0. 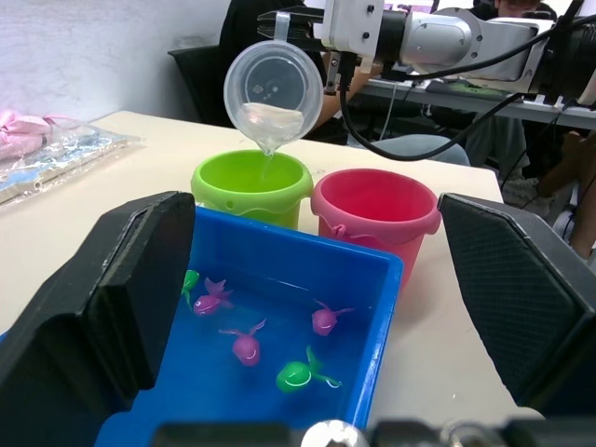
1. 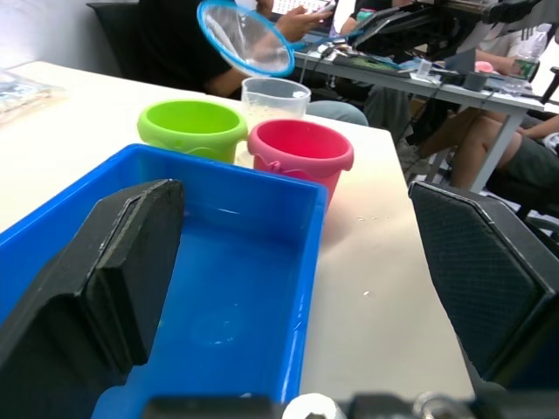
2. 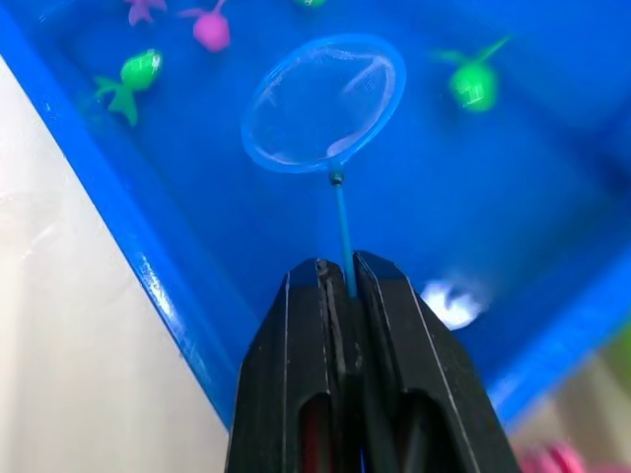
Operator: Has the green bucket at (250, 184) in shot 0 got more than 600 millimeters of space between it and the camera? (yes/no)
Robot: no
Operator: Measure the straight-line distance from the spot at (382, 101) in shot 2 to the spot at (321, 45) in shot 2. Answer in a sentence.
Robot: The spot at (321, 45) in shot 2 lies at a distance from the spot at (382, 101) in shot 2 of about 39 millimeters.
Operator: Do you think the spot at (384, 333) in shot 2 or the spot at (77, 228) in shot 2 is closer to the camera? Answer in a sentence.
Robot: Of the spot at (384, 333) in shot 2 and the spot at (77, 228) in shot 2, the camera is closer to the spot at (384, 333) in shot 2.
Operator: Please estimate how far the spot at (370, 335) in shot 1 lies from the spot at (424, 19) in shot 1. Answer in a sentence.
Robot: Taking depth into account, the spot at (370, 335) in shot 1 and the spot at (424, 19) in shot 1 are 253 millimeters apart.
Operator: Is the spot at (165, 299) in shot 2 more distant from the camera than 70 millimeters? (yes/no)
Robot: yes
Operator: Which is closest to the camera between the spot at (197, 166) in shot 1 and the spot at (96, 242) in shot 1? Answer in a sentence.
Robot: In the depth comparison of the spot at (197, 166) in shot 1 and the spot at (96, 242) in shot 1, the closer one is the spot at (96, 242) in shot 1.
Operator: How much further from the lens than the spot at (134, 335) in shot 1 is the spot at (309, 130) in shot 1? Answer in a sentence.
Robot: Along the optical axis, the spot at (309, 130) in shot 1 is offset behind the spot at (134, 335) in shot 1 by 318 millimeters.
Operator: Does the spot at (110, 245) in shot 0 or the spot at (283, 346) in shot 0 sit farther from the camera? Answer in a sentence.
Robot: Measured from the camera, the farther of the spot at (110, 245) in shot 0 and the spot at (283, 346) in shot 0 is the spot at (283, 346) in shot 0.
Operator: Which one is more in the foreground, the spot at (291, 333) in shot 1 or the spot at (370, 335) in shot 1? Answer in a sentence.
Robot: In the depth comparison of the spot at (291, 333) in shot 1 and the spot at (370, 335) in shot 1, the closer one is the spot at (291, 333) in shot 1.
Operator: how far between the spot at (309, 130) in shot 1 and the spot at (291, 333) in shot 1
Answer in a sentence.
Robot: The spot at (291, 333) in shot 1 lies at a distance from the spot at (309, 130) in shot 1 of about 263 millimeters.
